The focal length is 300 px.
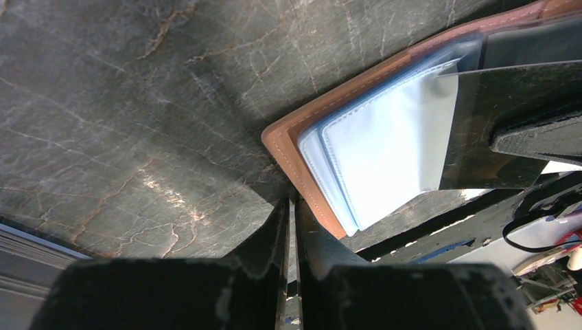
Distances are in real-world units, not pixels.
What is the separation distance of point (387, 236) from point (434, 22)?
0.172 m

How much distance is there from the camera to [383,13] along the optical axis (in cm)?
8.9

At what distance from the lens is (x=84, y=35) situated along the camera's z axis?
68mm

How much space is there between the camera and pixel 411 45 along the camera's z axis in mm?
101

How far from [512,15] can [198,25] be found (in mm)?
102

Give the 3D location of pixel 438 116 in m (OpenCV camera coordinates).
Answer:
(0.058, -0.020, 0.120)

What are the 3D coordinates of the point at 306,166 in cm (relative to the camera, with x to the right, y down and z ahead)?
(0.4, 0.0, 12.1)

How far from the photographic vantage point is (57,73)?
0.073m

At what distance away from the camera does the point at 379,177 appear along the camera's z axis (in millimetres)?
137

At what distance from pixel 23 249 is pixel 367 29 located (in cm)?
14.7

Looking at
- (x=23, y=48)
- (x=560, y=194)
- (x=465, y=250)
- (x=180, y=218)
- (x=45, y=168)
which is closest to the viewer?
(x=23, y=48)

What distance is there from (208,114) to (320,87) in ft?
0.126

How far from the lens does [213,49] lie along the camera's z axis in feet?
0.264

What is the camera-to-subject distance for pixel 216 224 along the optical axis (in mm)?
144

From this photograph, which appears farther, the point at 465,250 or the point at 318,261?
the point at 465,250

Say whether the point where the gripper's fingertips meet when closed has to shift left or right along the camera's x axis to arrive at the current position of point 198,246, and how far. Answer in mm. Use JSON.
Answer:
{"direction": "left", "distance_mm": 49}

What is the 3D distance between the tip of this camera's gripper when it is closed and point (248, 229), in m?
0.029

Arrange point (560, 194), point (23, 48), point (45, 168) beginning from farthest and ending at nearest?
point (560, 194)
point (45, 168)
point (23, 48)

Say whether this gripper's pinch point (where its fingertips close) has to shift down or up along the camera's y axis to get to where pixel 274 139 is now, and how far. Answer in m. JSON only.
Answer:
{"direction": "up", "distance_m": 0.028}

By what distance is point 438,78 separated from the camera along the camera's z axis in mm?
107

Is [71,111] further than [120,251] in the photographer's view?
No

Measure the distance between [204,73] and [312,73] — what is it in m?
0.034

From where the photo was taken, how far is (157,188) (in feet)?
0.371

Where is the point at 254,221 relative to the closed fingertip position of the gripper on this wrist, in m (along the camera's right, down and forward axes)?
(-0.019, 0.010, 0.004)

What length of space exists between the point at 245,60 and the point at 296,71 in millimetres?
17

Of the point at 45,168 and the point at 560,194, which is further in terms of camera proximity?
the point at 560,194

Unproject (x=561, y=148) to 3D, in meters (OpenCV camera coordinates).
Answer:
(0.100, -0.007, 0.111)
